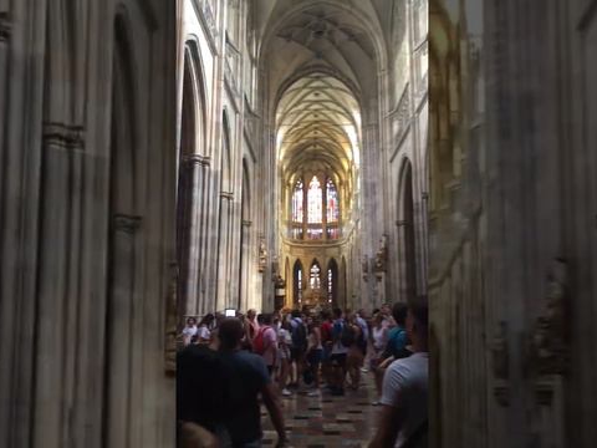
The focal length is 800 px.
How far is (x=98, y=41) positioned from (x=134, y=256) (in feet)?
6.43

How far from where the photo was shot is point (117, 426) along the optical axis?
21.7ft

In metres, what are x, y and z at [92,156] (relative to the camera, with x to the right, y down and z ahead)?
(-1.47, -0.48, 5.70)

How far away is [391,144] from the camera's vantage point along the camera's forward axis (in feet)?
97.6

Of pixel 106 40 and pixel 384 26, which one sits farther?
pixel 384 26

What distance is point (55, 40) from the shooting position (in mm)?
5387

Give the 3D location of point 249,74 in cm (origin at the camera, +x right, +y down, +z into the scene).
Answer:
(-176, -537, 2865)

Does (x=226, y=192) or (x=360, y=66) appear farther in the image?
(x=360, y=66)

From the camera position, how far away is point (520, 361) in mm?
6581

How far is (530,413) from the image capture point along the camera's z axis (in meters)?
6.62

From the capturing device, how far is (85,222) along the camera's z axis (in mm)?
5601

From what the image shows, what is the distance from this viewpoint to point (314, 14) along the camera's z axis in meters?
33.3

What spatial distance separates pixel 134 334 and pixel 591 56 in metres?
4.49

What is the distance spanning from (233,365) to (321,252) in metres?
55.4

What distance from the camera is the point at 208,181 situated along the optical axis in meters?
18.4

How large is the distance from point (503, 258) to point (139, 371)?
129 inches

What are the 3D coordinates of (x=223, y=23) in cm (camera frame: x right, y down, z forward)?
(-197, -527, 2098)

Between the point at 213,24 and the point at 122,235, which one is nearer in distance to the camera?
the point at 122,235

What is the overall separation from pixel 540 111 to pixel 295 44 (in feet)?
98.5

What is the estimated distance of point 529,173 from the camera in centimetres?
710

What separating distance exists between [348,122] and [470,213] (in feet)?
136

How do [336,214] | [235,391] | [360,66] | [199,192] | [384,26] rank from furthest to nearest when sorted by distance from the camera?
[336,214] > [360,66] > [384,26] > [199,192] > [235,391]

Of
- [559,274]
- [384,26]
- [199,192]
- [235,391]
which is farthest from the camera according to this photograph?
[384,26]
